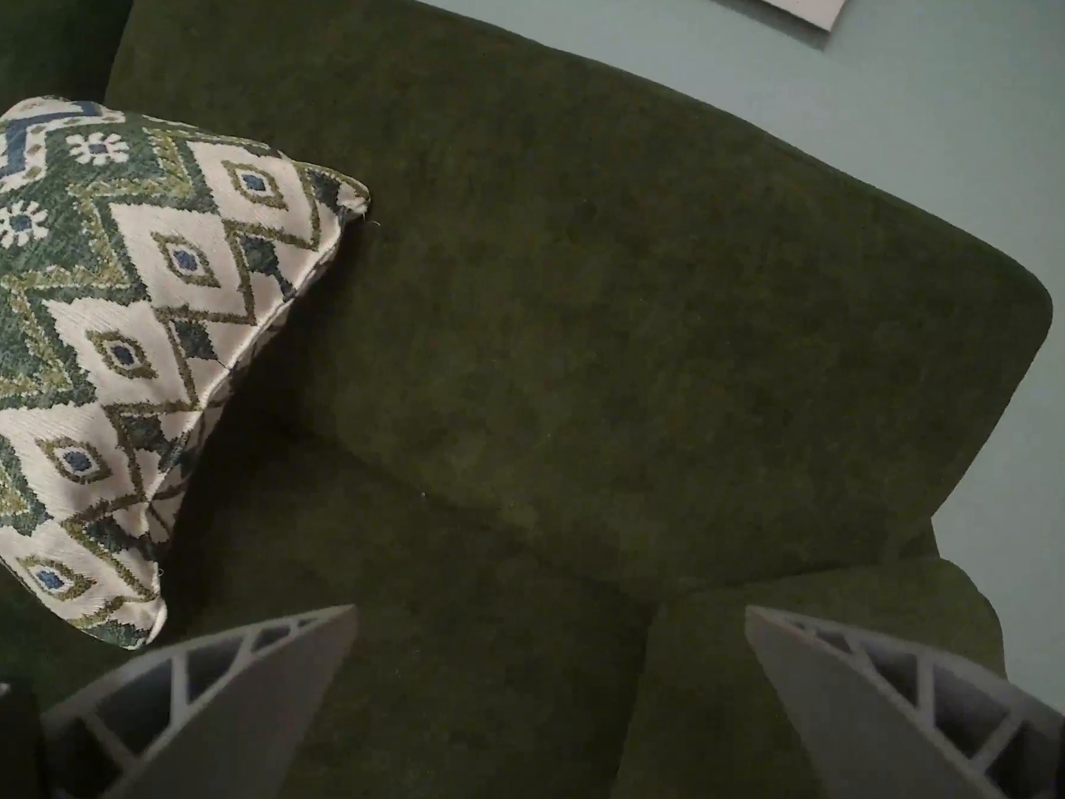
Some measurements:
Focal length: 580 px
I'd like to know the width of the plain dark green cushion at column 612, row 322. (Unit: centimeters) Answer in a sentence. The real width of the plain dark green cushion at column 612, row 322 is roughly 43.7 cm.
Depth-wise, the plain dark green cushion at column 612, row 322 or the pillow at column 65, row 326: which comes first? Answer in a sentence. Between the plain dark green cushion at column 612, row 322 and the pillow at column 65, row 326, the one closer to the camera is the pillow.
